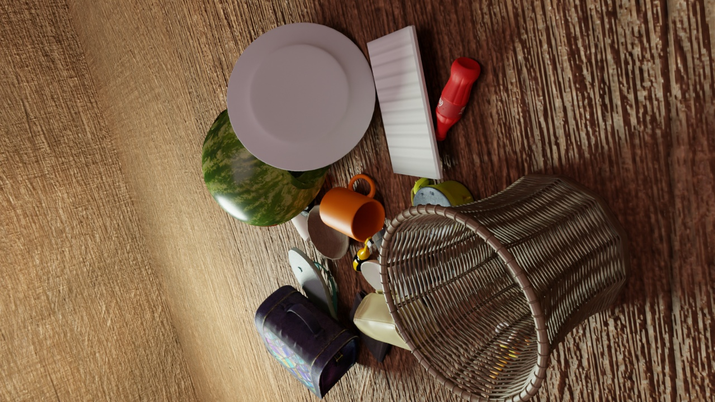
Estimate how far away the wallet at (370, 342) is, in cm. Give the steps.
Edge pixels: (354, 298), (384, 359)
True size across the view ≈ 13.8 cm
Size in the image = √((384 - 354)² + (359 - 298)²) = 68 px
Focal length ≈ 510 px
Distance from the camera = focal length · true size / size in the image = 510 · 13.8 / 68 = 103.5 cm
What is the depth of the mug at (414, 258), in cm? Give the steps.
Edge pixels: (375, 235), (454, 234)
True size across the view ≈ 12.4 cm
Size in the image = √((454 - 375)² + (235 - 234)²) = 79 px
Distance from the camera = focal length · true size / size in the image = 510 · 12.4 / 79 = 80.1 cm
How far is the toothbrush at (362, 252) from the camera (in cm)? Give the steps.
Edge pixels: (372, 240), (353, 269)
True size across the view ≈ 6.3 cm
Size in the image = √((372 - 353)² + (269 - 240)²) = 35 px
Distance from the camera = focal length · true size / size in the image = 510 · 6.3 / 35 = 91.8 cm
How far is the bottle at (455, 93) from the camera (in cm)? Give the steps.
Edge pixels: (471, 58), (437, 140)
True size across the view ≈ 11.8 cm
Size in the image = √((471 - 437)² + (140 - 58)²) = 89 px
Distance from the camera = focal length · true size / size in the image = 510 · 11.8 / 89 = 67.6 cm
